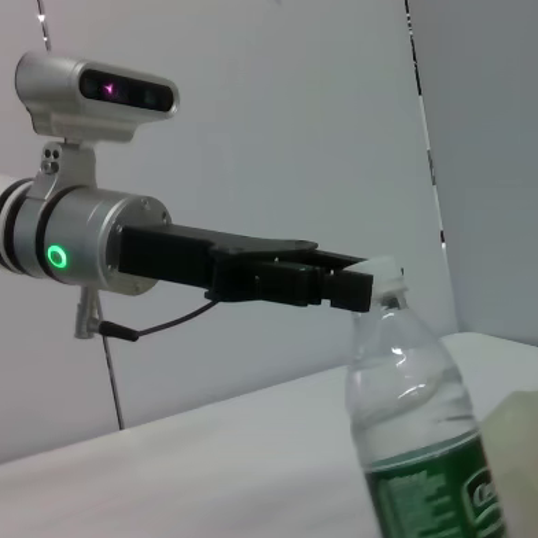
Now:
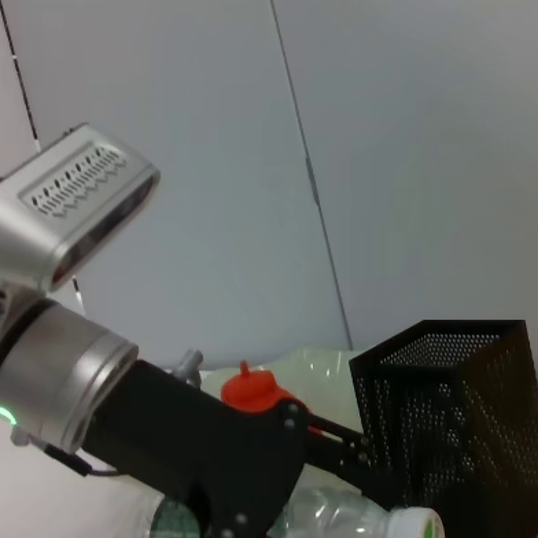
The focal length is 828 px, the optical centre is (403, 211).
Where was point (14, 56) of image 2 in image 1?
[407, 13]
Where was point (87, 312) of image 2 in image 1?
[451, 273]
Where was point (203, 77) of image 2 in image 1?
out of view
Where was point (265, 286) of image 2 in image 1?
out of view
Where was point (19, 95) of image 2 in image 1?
[409, 52]
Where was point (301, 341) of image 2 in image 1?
out of view
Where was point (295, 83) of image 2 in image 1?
out of view
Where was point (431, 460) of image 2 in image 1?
out of view
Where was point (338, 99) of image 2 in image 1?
out of view
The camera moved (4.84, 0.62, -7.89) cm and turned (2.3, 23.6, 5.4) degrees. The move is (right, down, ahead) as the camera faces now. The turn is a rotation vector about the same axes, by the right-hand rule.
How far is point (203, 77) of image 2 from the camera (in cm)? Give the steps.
Match in image 1: out of view, so can't triangulate
Estimated depth ≈ 85.2 cm
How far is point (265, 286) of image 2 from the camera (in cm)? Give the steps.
Match in image 1: out of view, so can't triangulate
Estimated depth ≈ 87.2 cm
